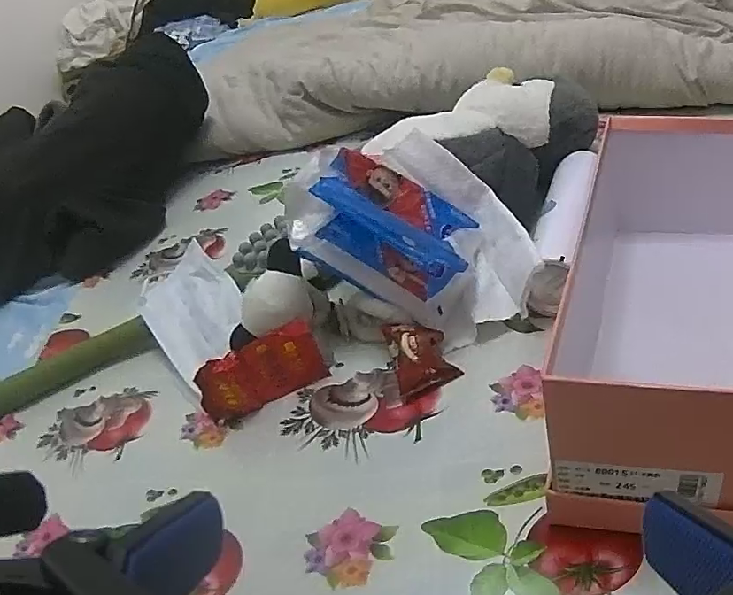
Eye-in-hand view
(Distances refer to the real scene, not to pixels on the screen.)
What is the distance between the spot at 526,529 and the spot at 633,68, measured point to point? 63 centimetres
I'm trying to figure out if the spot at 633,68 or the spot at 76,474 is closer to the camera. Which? The spot at 76,474
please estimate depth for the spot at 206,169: 96 centimetres
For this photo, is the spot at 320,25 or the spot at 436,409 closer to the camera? The spot at 436,409
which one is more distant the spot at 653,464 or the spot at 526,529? The spot at 526,529
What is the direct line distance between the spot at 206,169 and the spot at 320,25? 59 centimetres
